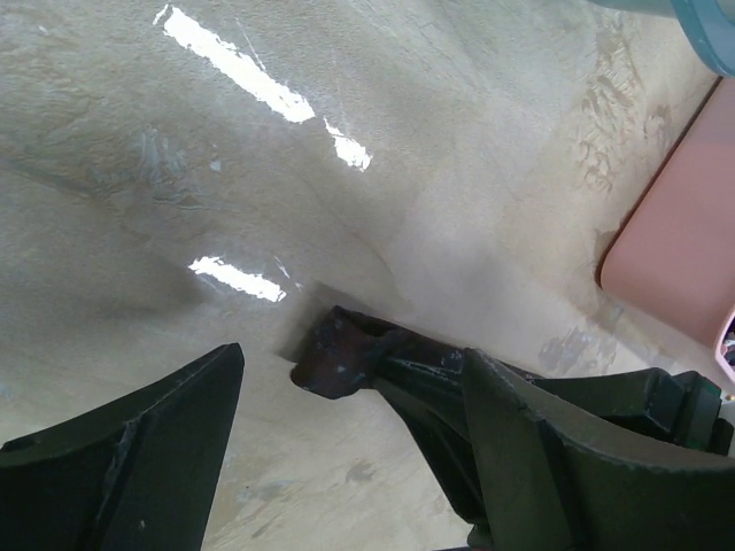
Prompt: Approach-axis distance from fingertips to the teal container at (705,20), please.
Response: 54 mm

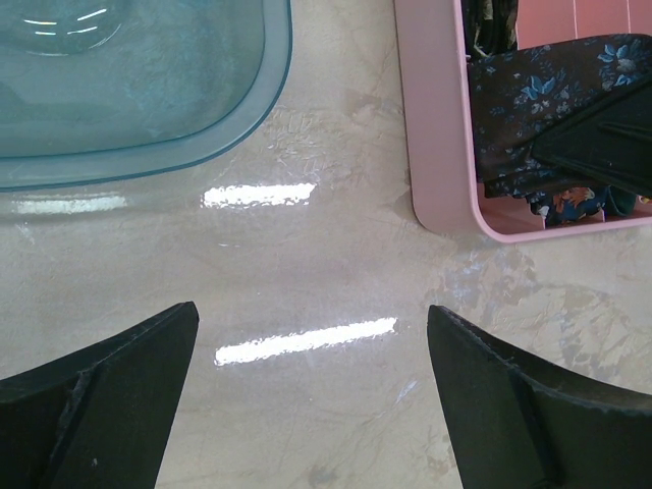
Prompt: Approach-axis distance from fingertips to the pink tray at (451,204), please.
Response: 114 mm

